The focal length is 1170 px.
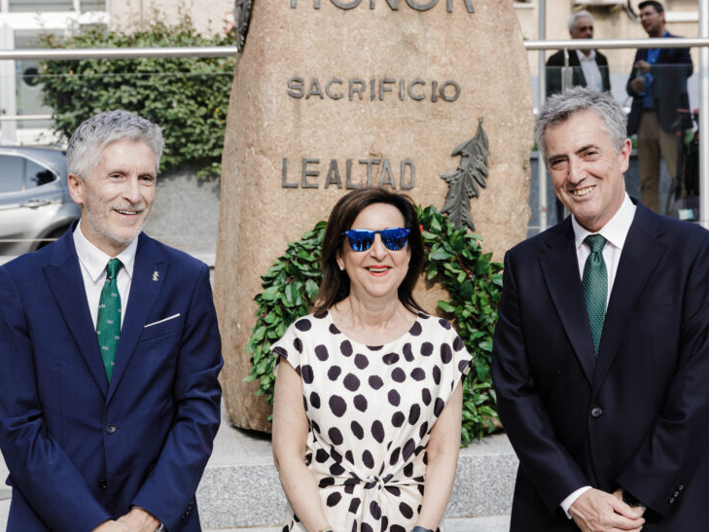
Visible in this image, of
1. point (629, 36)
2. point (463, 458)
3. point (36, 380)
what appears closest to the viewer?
point (36, 380)

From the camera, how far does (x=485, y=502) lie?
555cm

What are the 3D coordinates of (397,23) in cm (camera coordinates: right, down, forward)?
(23, -128, 621)

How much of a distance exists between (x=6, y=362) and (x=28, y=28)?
676 inches

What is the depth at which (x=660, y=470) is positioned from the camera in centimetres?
307

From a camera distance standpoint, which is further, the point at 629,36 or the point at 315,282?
the point at 629,36

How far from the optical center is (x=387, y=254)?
339 cm

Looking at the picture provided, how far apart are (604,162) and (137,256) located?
1.29 metres

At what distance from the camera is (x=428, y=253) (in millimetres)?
5933

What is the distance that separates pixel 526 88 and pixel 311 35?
123cm

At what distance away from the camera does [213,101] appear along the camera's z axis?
827 cm

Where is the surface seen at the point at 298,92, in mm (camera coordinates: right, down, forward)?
(-293, -897, 6060)

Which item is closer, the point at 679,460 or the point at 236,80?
the point at 679,460

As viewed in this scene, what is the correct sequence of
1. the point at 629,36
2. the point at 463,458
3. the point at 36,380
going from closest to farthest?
the point at 36,380
the point at 463,458
the point at 629,36

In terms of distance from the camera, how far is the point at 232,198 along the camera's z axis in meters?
6.34

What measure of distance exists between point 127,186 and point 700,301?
1.56 meters

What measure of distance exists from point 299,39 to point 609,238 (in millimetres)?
3166

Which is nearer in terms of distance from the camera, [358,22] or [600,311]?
[600,311]

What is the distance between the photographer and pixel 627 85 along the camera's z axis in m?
8.18

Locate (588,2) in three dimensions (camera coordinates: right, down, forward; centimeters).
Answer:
(402, -452, 2021)

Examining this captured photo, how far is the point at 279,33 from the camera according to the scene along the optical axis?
6054mm

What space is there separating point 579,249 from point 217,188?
5.08 m

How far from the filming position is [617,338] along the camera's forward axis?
10.4 ft
